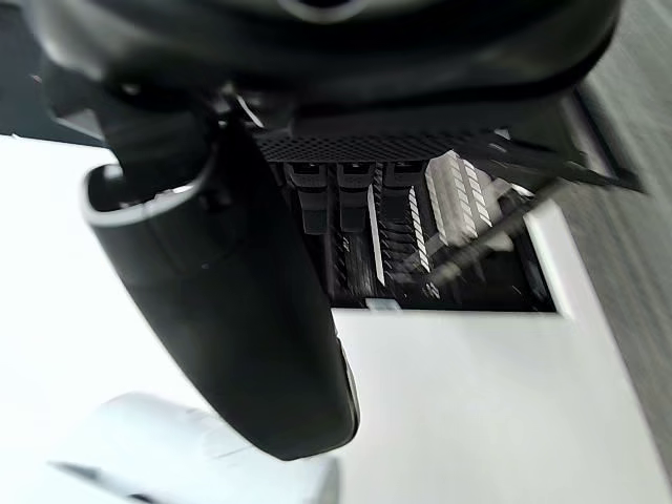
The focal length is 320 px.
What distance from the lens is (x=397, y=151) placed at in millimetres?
88

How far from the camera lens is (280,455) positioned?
0.085m

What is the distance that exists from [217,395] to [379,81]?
0.066 metres

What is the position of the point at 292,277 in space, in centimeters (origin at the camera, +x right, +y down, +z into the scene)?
(-0.9, 0.4, 6.1)

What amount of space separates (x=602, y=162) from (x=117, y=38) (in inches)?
14.64

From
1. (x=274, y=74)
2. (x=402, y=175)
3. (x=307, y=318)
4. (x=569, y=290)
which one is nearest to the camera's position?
(x=274, y=74)

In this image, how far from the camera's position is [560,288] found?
2.191ft

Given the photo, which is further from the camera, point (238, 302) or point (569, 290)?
point (569, 290)

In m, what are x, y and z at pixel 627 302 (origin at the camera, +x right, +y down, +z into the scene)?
(0.610, 0.100, 0.664)

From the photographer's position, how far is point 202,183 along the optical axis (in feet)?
0.153

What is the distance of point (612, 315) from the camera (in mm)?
688

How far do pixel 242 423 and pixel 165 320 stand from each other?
0.034 meters

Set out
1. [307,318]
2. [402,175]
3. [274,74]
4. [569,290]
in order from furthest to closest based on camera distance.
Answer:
[569,290] > [402,175] > [307,318] > [274,74]

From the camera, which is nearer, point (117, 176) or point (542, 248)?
point (117, 176)

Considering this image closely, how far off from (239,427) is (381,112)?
7.4cm

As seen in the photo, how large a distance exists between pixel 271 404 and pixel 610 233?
898 millimetres

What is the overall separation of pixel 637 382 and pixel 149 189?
869 millimetres

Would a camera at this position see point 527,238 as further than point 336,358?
Yes

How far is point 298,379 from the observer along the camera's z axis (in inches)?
2.76

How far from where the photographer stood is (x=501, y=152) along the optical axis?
26.0 centimetres

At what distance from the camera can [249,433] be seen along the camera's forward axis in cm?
7.6

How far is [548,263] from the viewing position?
0.693 metres

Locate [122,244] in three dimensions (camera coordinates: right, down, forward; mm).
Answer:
(-32, -2, 46)
